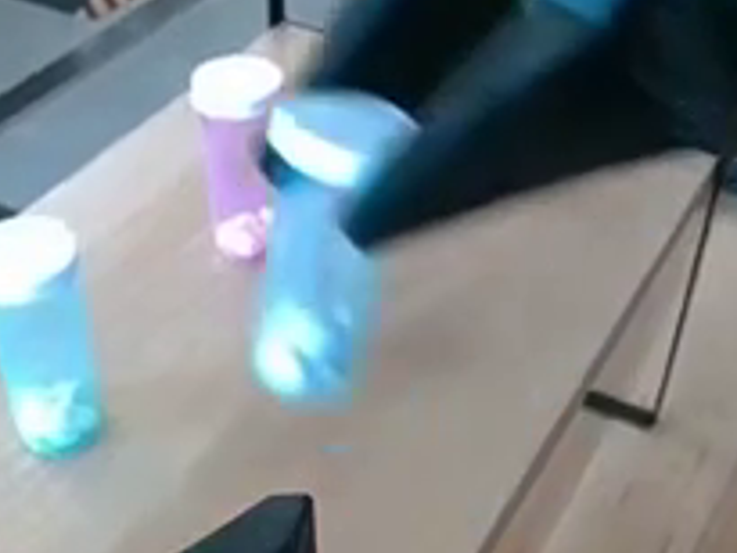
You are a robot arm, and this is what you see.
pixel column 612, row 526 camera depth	48.6 centimetres.
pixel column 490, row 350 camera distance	35.4 centimetres.
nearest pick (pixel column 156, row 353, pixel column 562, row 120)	Pixel column 562, row 120.
